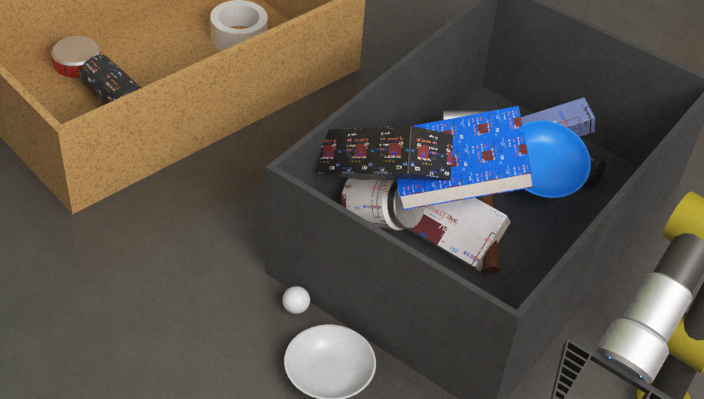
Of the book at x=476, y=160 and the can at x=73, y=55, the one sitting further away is the can.
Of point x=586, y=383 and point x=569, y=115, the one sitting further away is point x=569, y=115.
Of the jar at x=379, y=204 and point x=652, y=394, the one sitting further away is the jar at x=379, y=204.
